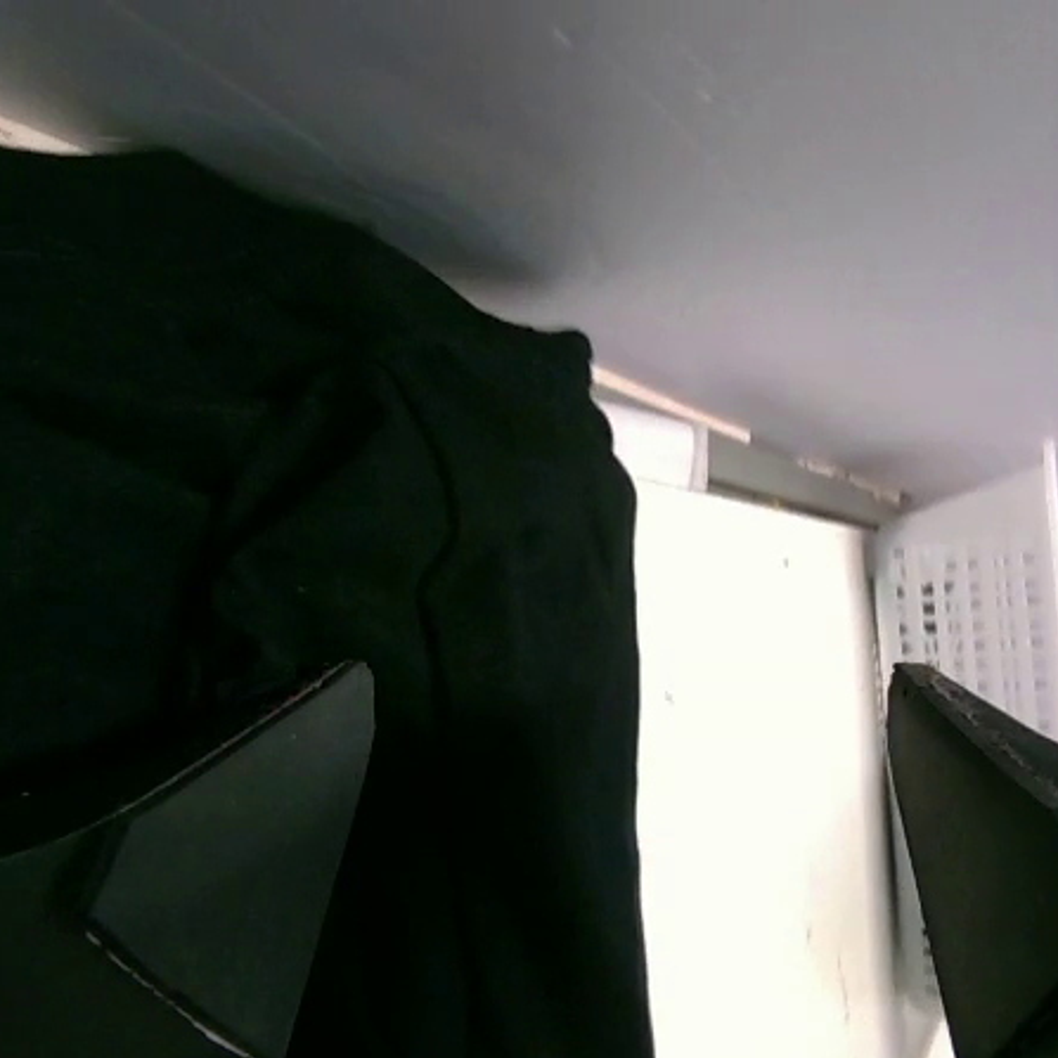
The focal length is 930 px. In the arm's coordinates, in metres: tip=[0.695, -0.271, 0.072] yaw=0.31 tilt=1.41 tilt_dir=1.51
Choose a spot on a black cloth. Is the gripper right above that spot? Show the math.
Black cloth: pixel (230, 455)
Going straight down, the gripper lands at: (415, 697)
Gap right in the picture ~ -0.041 m
Gap up in the picture ~ 0.032 m
Picture right, in the arm's axes = (cos(yaw), sin(yaw)) = (cos(0.31), sin(0.31)) = (0.952, 0.305)
Picture up, in the arm's axes = (-sin(yaw), cos(yaw)) = (-0.305, 0.952)
Move = gap right * picture right + gap up * picture up = -0.041 * (0.952, 0.305) + 0.032 * (-0.305, 0.952) = (-0.049, 0.018) m
Goal = tip + move = (0.695, -0.271) + (-0.049, 0.018) = (0.646, -0.253) m
Length of the move = sqrt((-0.049)**2 + 0.018**2) = 0.052 m
Lined up (within 0.02 m)? 0.052 >= 0.02, so no
